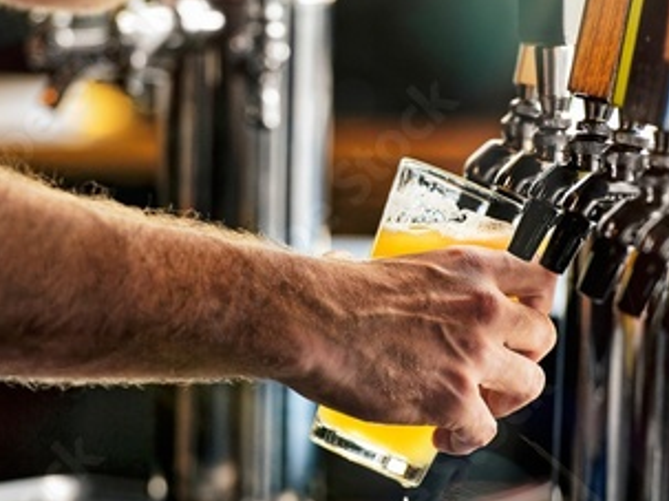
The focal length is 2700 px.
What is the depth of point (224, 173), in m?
1.99
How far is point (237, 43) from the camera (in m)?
2.00
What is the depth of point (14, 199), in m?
1.24
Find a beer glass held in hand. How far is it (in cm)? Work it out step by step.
Location: (413, 232)
Endpoints: (369, 466), (451, 173)
Size in pixels = √((451 - 369)² + (466 - 173)²) = 304 px
Physical size ≈ 14.6 cm
Depth = focal length · physical size / size in pixels = 2700 · 14.6 / 304 = 129.7 cm
